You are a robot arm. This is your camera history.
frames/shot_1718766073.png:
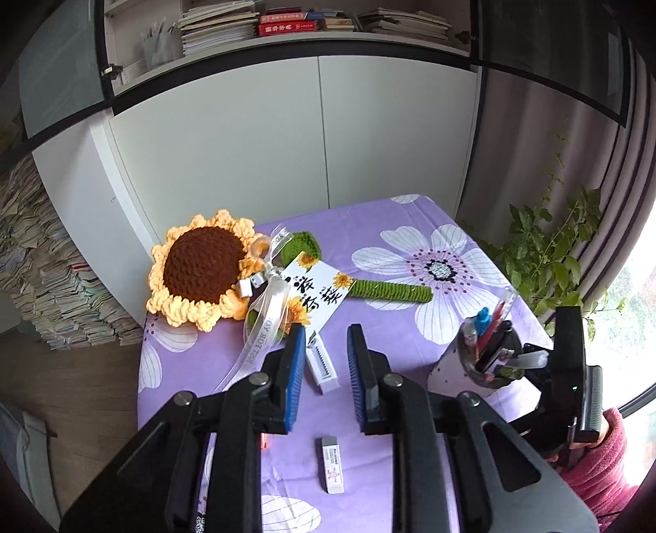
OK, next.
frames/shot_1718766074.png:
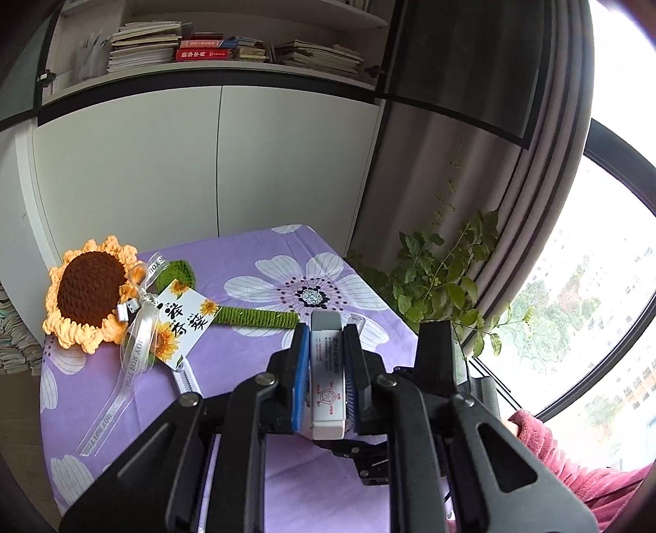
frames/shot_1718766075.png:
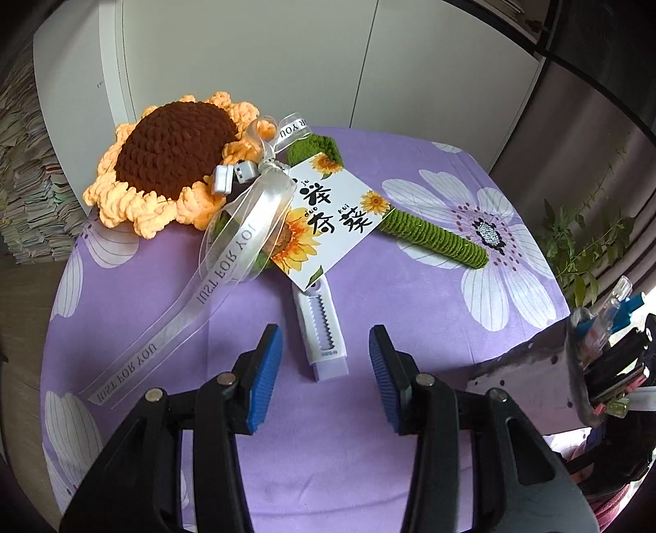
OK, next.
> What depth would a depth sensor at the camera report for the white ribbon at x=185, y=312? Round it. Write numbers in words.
sixteen centimetres
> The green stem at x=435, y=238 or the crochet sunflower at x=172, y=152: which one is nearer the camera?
the crochet sunflower
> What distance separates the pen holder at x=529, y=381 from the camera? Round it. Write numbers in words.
ten centimetres
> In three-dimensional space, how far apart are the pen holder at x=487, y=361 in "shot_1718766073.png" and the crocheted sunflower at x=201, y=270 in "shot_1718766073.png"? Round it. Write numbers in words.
thirty-three centimetres
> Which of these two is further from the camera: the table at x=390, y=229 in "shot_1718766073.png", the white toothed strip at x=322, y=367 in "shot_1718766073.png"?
the table
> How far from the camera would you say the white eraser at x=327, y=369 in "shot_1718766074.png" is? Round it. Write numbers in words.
eleven centimetres
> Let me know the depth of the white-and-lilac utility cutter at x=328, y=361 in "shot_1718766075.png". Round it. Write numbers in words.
fourteen centimetres
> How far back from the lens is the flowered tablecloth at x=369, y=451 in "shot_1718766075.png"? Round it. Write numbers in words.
twelve centimetres
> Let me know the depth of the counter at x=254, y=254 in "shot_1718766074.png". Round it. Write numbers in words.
forty-six centimetres
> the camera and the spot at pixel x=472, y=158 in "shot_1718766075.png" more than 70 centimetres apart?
nope
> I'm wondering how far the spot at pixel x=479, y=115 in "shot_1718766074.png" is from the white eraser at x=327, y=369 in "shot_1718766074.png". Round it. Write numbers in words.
seventy centimetres
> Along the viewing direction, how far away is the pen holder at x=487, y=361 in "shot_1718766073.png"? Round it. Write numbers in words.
fifteen centimetres
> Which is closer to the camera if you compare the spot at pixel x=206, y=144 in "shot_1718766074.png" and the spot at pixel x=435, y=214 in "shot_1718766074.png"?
the spot at pixel x=206, y=144 in "shot_1718766074.png"
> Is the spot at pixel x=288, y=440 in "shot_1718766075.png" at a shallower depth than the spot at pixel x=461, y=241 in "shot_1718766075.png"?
yep
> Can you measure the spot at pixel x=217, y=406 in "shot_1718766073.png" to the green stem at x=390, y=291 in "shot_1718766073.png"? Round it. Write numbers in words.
twenty-eight centimetres
